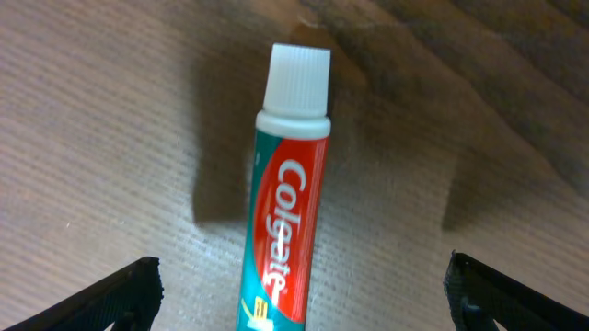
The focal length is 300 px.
Prompt: How would the gripper need to translate, in its own coordinates, for its tips to touch the toothpaste tube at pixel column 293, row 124 (inches)? Return JSON. Use signs: + is right and down and forward.
Response: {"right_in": 0.0, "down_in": -1.9, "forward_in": 0.2}

